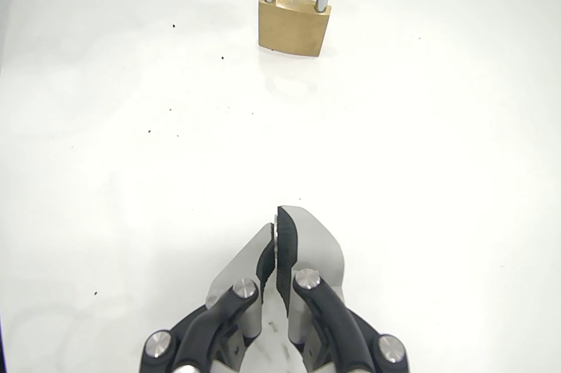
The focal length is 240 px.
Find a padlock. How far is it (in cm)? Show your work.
Pixel: (294, 25)
Endpoints: (258, 11), (330, 14)
Size in the image = √((330 - 258)² + (14 - 11)²) = 72 px
Actual size ≈ 4.4 cm
Distance from the camera = focal length · actual size / size in the image = 240 · 4.4 / 72 = 14.7 cm
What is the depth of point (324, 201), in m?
0.14
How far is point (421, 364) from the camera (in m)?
0.13
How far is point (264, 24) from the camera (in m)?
0.15
